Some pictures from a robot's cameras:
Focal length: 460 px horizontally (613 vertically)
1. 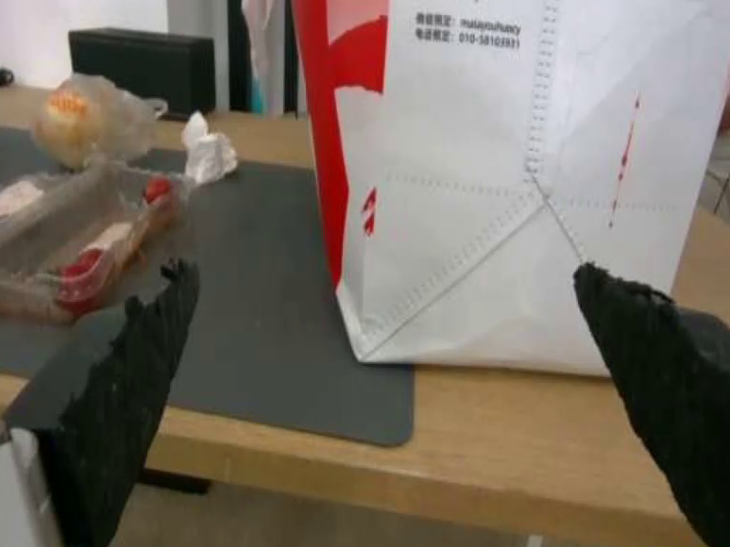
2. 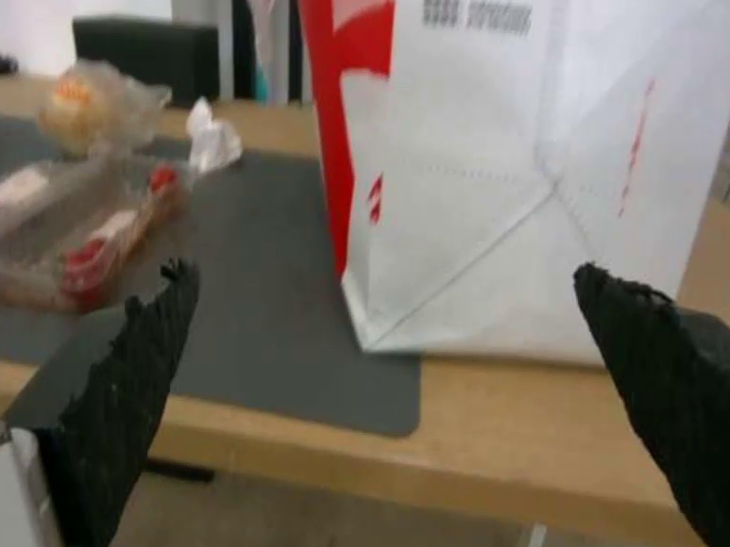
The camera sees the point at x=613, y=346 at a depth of 0.110 m.
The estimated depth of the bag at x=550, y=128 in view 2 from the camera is 0.258 m.
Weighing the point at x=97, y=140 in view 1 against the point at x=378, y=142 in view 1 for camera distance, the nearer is the point at x=378, y=142 in view 1.
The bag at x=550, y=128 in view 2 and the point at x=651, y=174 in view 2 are 0.068 m apart.
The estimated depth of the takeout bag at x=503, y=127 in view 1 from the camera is 0.260 m.
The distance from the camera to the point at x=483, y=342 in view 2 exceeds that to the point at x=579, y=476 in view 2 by 0.051 m.
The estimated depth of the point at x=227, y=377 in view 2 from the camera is 0.279 m.
